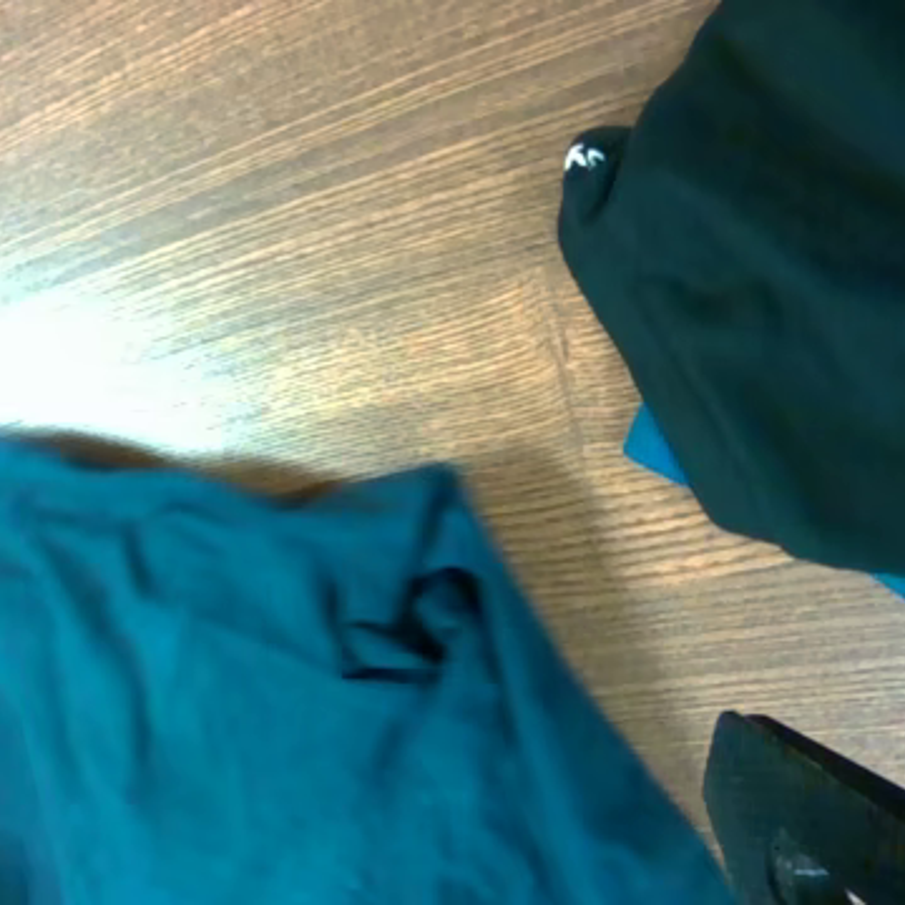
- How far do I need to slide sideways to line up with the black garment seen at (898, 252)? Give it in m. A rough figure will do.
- Right 0.13 m.
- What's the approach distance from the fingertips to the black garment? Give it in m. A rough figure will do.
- 0.12 m.
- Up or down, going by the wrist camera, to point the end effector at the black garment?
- Up.
